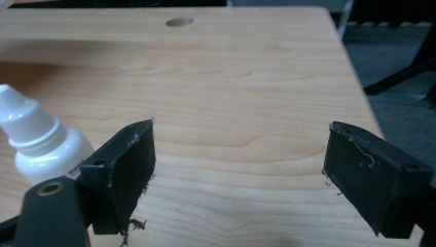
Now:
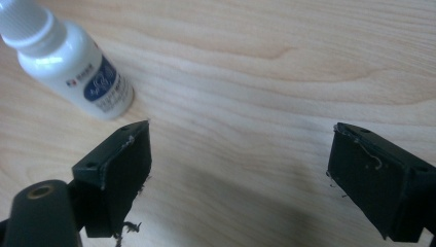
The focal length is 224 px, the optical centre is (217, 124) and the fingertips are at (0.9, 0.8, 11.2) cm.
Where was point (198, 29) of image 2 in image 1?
[177, 129]
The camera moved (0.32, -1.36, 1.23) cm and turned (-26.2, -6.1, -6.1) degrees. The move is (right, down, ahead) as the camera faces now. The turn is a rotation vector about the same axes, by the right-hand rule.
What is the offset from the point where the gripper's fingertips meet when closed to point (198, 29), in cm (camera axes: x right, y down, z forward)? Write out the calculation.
Same point in image 1: (177, 129)
Lens distortion: small, but the point shifts too little to triangulate reliably
Depth: about 15.8 cm
Right of the camera = (x - centre x) * depth / focal length = (198 - 217) * 15.8 / 224 = -1.3 cm
Down from the camera = (y - centre y) * depth / focal length = (29 - 124) * 15.8 / 224 = -6.7 cm
Offset = (right, down, depth) - fingertips = (-1.3, -6.7, 15.8) - (0.9, 0.8, 11.2) = (-2.2, -7.5, 4.6) cm
Is that point where the fingertips would close? no
